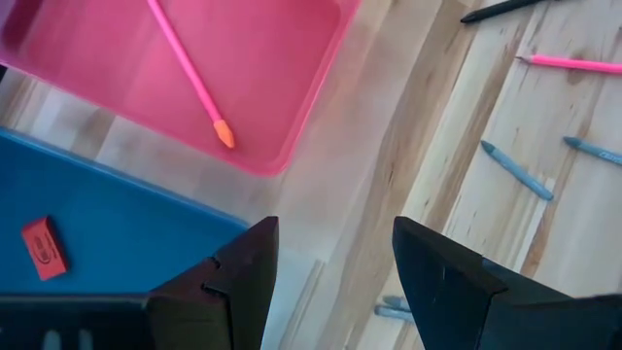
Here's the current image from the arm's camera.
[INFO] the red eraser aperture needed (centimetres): 2.3
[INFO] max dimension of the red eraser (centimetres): 4.9
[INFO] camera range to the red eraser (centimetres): 25.7
